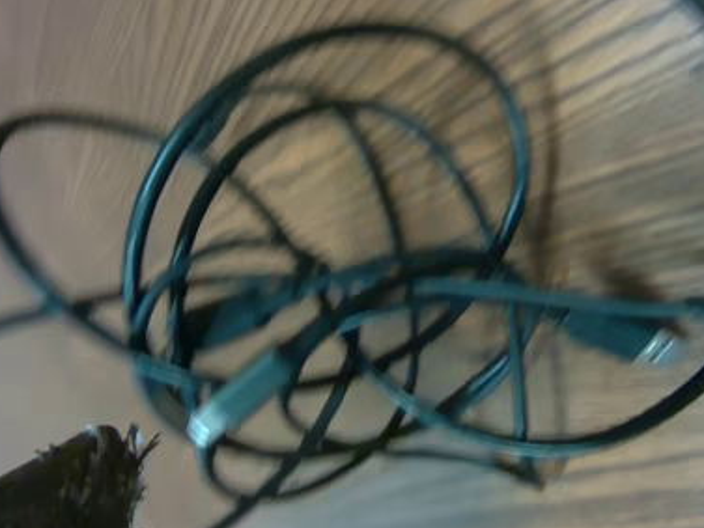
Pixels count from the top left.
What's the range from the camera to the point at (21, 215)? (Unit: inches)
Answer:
~32.3 inches
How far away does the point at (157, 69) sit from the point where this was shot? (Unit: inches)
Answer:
~15.2 inches
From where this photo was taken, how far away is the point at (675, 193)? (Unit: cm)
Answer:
~16.2 centimetres
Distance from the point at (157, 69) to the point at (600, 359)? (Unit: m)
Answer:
~0.313 metres
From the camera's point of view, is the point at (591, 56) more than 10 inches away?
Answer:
no
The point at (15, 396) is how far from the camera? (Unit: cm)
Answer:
~89.2 centimetres
